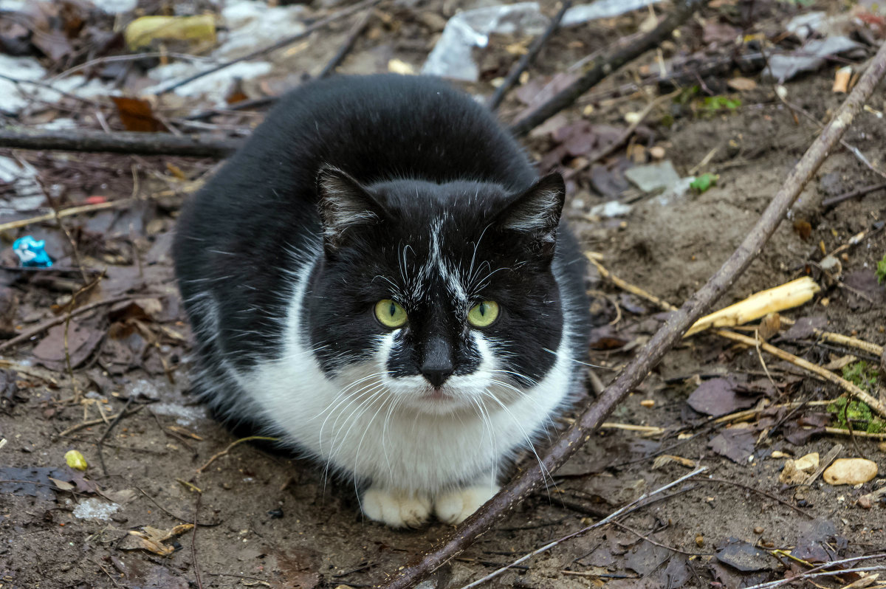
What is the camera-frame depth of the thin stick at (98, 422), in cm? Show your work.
Opposite edges: (56, 435), (141, 407)
Actual size across the view ≈ 31.1 cm
Apparent size = √((141 - 56)² + (435 - 407)²) = 89 px
Focal length ≈ 740 px
Distance = focal length · actual size / apparent size = 740 · 31.1 / 89 = 258.6 cm
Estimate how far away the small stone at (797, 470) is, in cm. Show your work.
Opposite edges: (780, 475), (819, 464)
Actual size across the view ≈ 12.5 cm
Apparent size = √((819 - 780)² + (475 - 464)²) = 41 px
Distance = focal length · actual size / apparent size = 740 · 12.5 / 41 = 225.6 cm
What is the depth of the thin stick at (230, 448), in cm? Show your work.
Opposite edges: (197, 471), (277, 438)
Actual size across the view ≈ 31.9 cm
Apparent size = √((277 - 197)² + (471 - 438)²) = 87 px
Distance = focal length · actual size / apparent size = 740 · 31.9 / 87 = 271.3 cm
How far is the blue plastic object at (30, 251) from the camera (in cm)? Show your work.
Opposite edges: (13, 242), (52, 264)
Actual size across the view ≈ 20.5 cm
Apparent size = √((52 - 13)² + (264 - 242)²) = 45 px
Distance = focal length · actual size / apparent size = 740 · 20.5 / 45 = 337.1 cm
